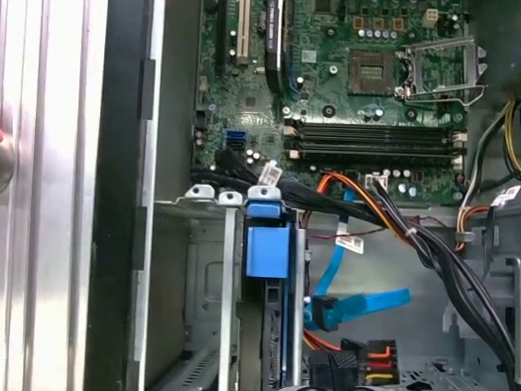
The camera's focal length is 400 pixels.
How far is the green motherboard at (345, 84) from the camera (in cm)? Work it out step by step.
Real size ~ 24.0 cm
Endpoints: (199, 79), (471, 90)
Size in pixels = sqrt((471 - 199)**2 + (90 - 79)**2) = 272 px
Distance from the camera = focal length * real size / size in pixels = 400 * 24.0 / 272 = 35.3 cm
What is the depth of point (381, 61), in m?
0.359
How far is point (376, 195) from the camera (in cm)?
31.1
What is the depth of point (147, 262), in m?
0.197
